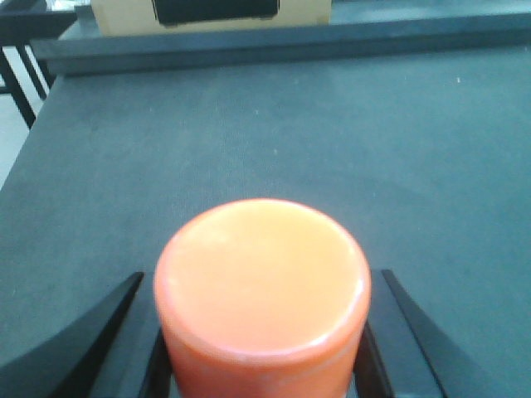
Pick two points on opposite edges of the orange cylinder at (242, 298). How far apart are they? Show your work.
Actual span: about 4.6 cm
Edge pixels: (155, 298), (370, 298)
Span in pixels = 370 - 155 = 215 px
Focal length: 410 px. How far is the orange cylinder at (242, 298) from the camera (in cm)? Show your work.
Distance from the camera = focal length * actual span / span in pixels = 410 * 4.6 / 215 = 8.8 cm
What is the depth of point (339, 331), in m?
0.080
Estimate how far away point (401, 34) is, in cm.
83.0
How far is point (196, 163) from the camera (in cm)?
66.0
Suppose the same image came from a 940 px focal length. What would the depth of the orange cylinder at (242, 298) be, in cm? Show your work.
Distance from the camera = focal length * actual span / span in pixels = 940 * 4.6 / 215 = 20.1 cm
